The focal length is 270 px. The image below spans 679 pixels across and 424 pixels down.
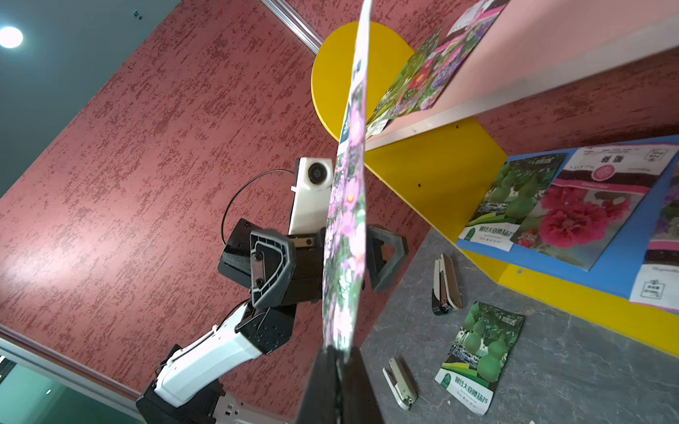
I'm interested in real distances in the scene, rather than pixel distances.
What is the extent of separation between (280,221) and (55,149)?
1.795 feet

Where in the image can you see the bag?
(348, 224)

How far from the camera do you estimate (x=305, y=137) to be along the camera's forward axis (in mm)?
819

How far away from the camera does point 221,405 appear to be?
1.515 ft

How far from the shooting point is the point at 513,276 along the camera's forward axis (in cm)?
54.0

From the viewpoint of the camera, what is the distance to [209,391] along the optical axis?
1.508ft

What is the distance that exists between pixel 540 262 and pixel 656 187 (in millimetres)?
139

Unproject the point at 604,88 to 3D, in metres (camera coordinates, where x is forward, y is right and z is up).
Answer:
(0.474, 0.461, 0.199)

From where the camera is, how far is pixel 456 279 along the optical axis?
2.182 feet

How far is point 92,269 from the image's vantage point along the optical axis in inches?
25.91

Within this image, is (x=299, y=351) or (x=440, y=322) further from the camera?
(x=299, y=351)

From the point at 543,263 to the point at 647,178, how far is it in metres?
0.14

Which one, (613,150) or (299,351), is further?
(299,351)

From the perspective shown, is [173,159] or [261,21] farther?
[261,21]

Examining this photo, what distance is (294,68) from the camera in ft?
2.65

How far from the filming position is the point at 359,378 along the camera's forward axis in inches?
3.05

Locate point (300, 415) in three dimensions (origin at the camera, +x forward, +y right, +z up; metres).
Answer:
(0.067, -0.010, -0.046)

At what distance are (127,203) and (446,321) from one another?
0.82 meters
